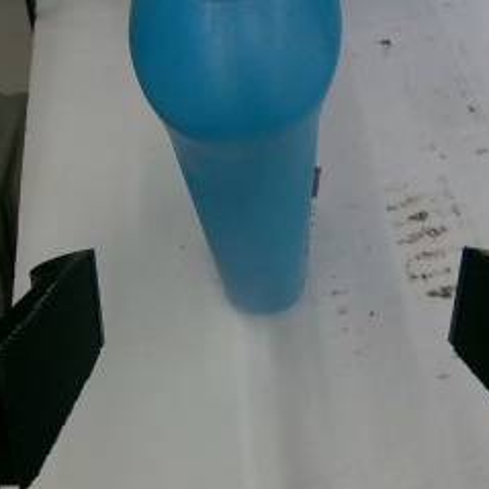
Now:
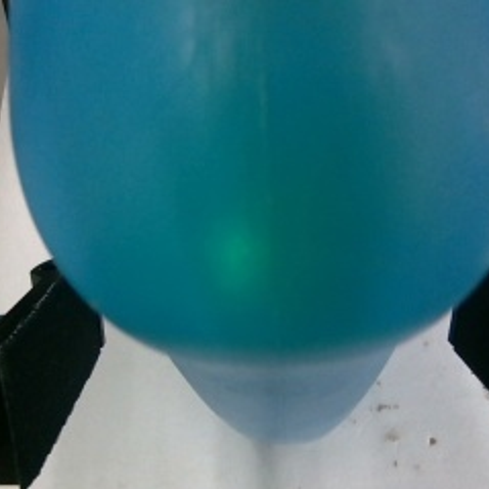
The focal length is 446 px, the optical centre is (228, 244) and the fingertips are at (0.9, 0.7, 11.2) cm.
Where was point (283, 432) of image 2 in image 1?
[263, 307]
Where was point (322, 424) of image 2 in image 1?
[291, 301]
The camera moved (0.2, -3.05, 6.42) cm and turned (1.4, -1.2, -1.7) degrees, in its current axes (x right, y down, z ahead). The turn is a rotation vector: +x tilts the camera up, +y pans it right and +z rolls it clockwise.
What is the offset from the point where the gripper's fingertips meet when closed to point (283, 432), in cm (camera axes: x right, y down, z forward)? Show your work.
In image 1: (263, 307)
Lens distortion: small
With the camera's turn undone = (263, 307) rotated by (-1.4, 1.2, 1.7) degrees = (271, 319)
Shift in y = 319 - 432 = -113 px
Pixels from centre = 319 - 244 = 75 px
Depth = (focal length * move down - pixels from centre * move ahead) / shift = (446 * (-3.05) - 75 * 6.42) / (-113) = (-1360.3 - 481.5) / (-113) = -1841.8 / (-113) = 16.3 cm
Right of the camera = (x - centre x) * depth / focal length = (283 - 228) * 16.3 / 446 = 2.0 cm
Down from the camera = (y - centre y) * depth / focal length = (432 - 244) * 16.3 / 446 = 6.9 cm
From the fingertips = (right, down, depth) - fingertips = (2.0, 6.9, 16.3) - (0.9, 0.7, 11.2) = (1.1, 6.2, 5.1) cm
Between the fingers? no
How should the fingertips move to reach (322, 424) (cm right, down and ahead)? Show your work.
In image 1: (291, 301)
Lens distortion: small
With the camera's turn undone = (291, 301) rotated by (-1.4, 1.2, 1.7) degrees = (299, 314)
Shift in y = 314 - 424 = -110 px
Pixels from centre = 314 - 244 = 70 px
Depth = (focal length * move down - pixels from centre * move ahead) / shift = (446 * (-3.05) - 70 * 6.42) / (-110) = (-1360.3 - 449.4) / (-110) = -1809.7 / (-110) = 16.5 cm
Right of the camera = (x - centre x) * depth / focal length = (322 - 228) * 16.5 / 446 = 3.5 cm
Down from the camera = (y - centre y) * depth / focal length = (424 - 244) * 16.5 / 446 = 6.7 cm
From the fingertips = (right, down, depth) - fingertips = (3.5, 6.7, 16.5) - (0.9, 0.7, 11.2) = (2.6, 6.0, 5.3) cm
Between the fingers? no
